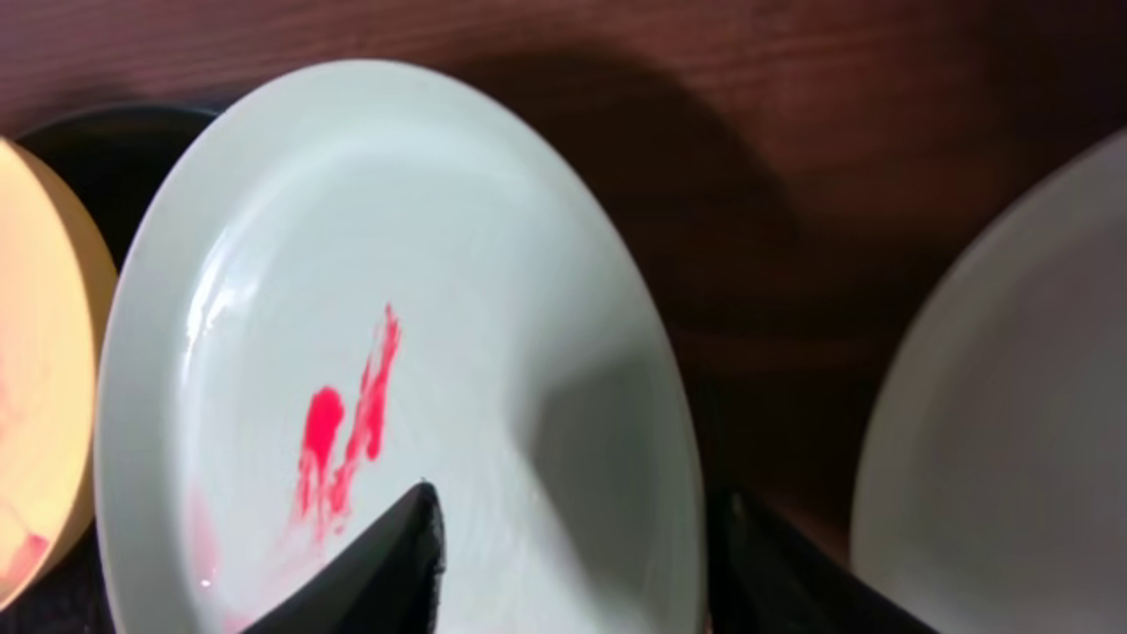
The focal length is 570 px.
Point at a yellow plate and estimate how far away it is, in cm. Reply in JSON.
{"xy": [57, 265], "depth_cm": 18.6}
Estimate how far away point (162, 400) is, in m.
0.172
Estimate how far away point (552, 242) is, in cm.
10.8
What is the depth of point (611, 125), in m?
0.158
